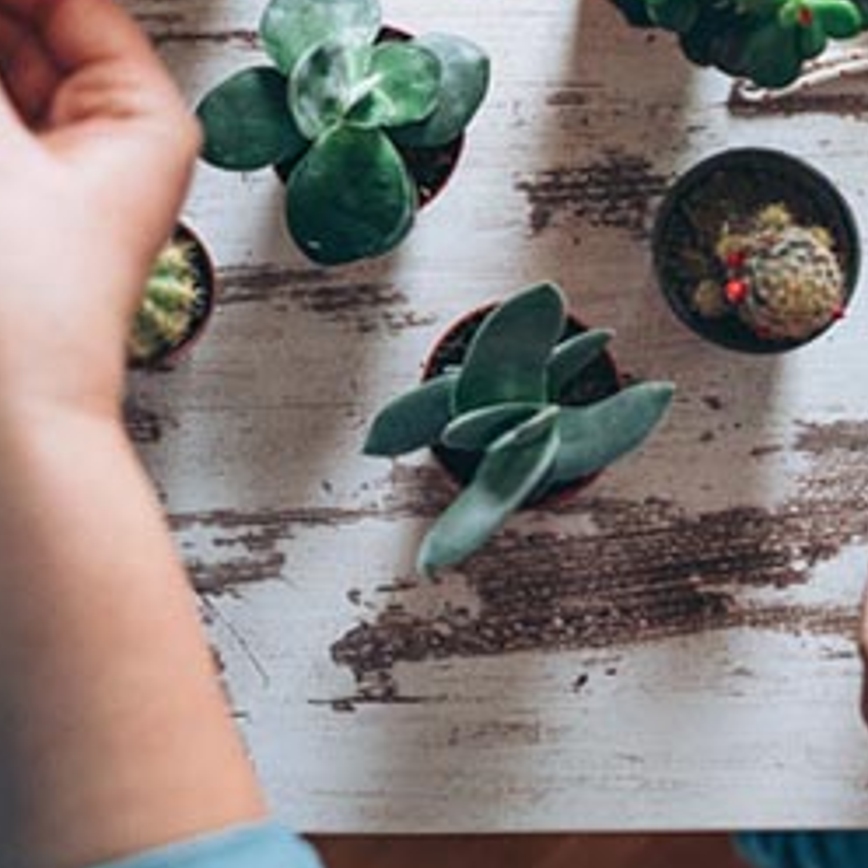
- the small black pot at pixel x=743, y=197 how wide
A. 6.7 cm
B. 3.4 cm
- A.
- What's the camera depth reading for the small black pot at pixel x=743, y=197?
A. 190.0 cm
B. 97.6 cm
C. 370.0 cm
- B.
